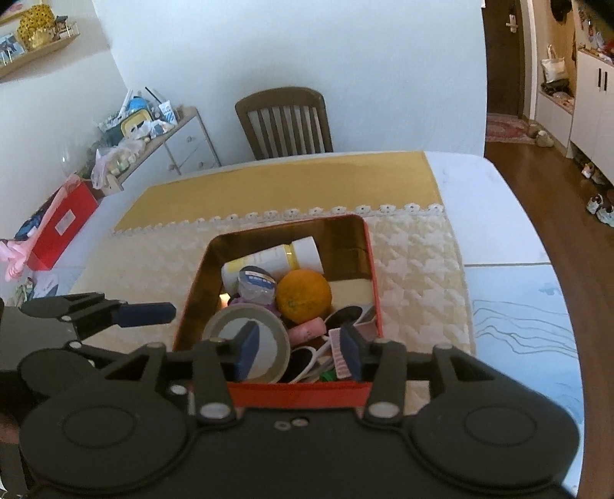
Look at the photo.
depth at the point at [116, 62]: 93.1 centimeters
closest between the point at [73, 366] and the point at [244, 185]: the point at [73, 366]
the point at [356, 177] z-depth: 45.2 centimeters
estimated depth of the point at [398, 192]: 40.1 centimeters
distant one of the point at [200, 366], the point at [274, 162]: the point at [274, 162]
